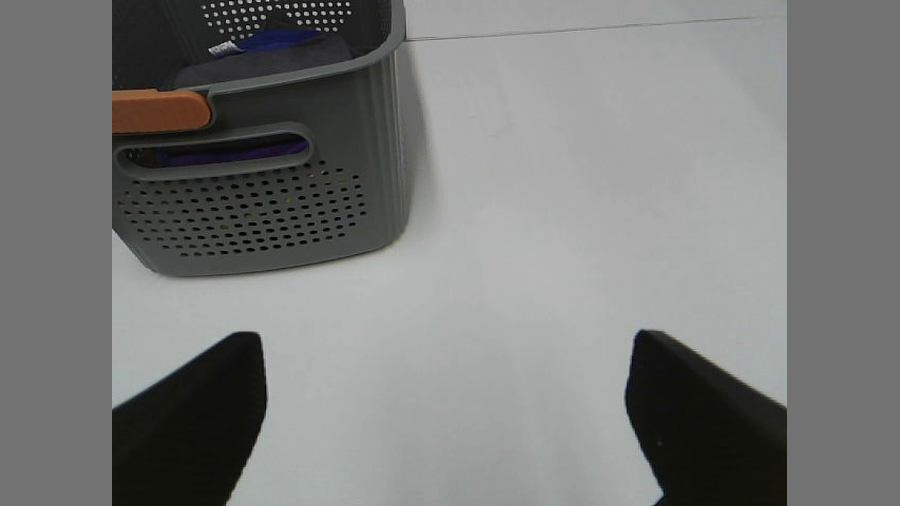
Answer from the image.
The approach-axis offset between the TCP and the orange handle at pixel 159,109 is 18.9 cm.
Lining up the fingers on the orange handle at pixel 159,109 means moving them 15.3 cm to the left and 3.3 cm up.
